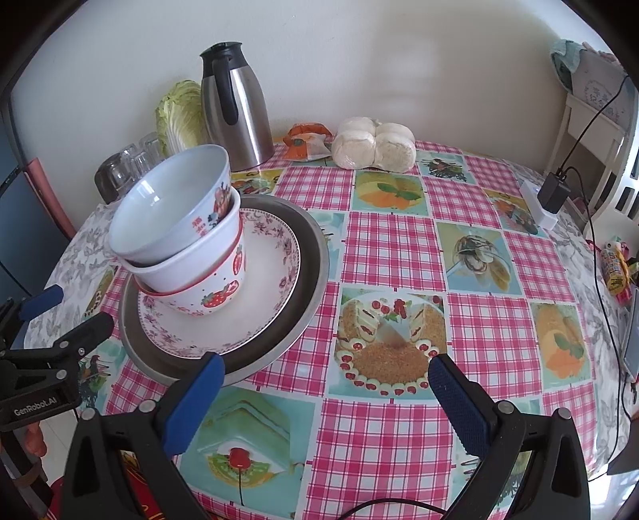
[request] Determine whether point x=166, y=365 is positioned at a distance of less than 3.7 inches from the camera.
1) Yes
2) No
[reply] 2)
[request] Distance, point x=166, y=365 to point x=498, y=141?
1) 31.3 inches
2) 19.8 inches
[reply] 1)
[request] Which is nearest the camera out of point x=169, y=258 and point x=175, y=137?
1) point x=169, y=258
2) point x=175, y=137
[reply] 1)
